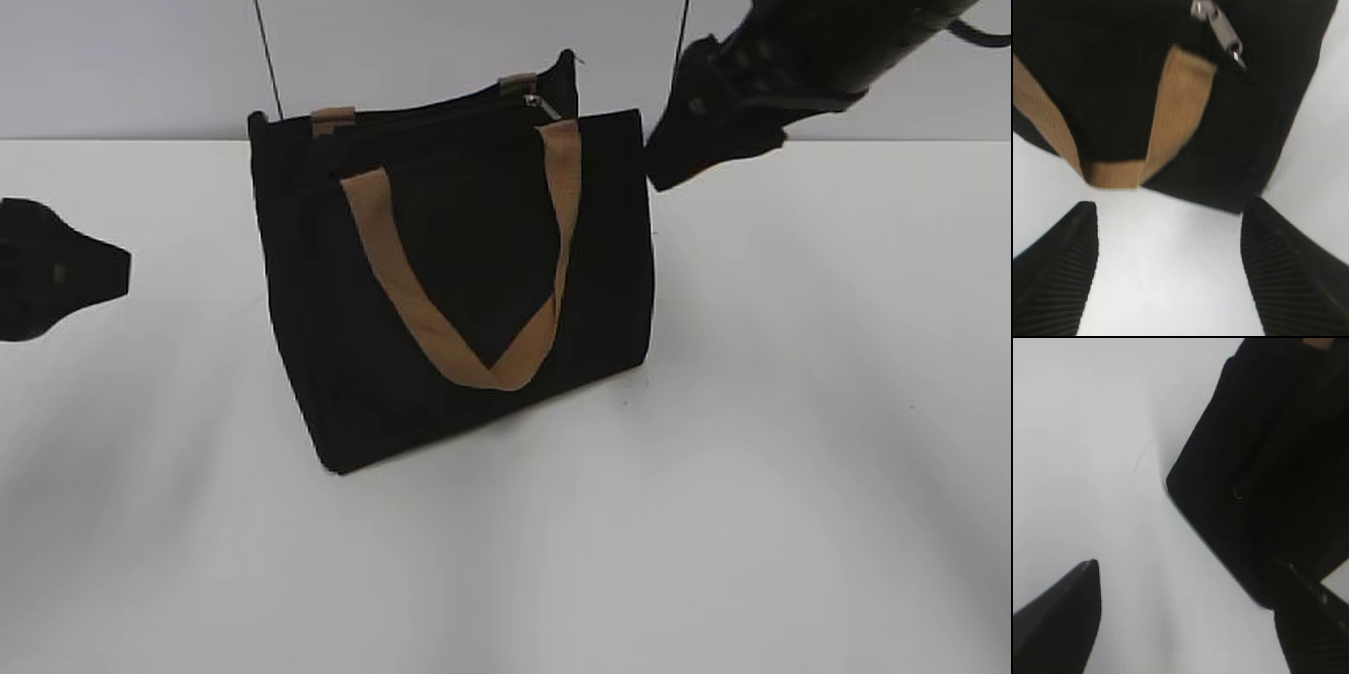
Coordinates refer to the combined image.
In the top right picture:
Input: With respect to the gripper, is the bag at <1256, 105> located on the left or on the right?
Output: Easy: right.
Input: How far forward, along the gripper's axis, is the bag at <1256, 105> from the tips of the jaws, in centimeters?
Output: Something like 15.0 centimeters.
